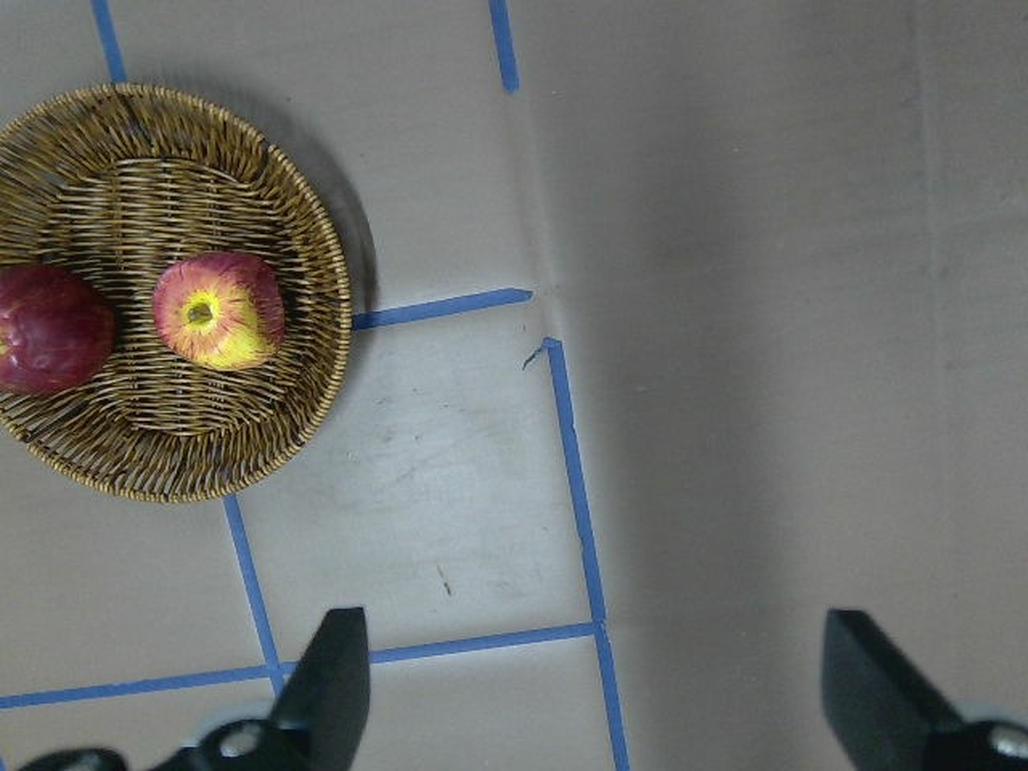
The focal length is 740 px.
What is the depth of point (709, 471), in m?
0.490
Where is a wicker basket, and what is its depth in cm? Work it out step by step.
Pixel: (126, 180)
Edges: (175, 92), (175, 501)
Apparent size = 501 − 92 = 409 px
Physical size ≈ 25.6 cm
Distance from the camera = focal length × physical size ÷ apparent size = 740 × 25.6 ÷ 409 = 46.3 cm
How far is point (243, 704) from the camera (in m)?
0.540
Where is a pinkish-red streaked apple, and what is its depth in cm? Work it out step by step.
Pixel: (219, 314)
Edges: (218, 252), (218, 370)
Apparent size = 370 − 252 = 118 px
Physical size ≈ 6.9 cm
Distance from the camera = focal length × physical size ÷ apparent size = 740 × 6.9 ÷ 118 = 43.3 cm
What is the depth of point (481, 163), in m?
0.459
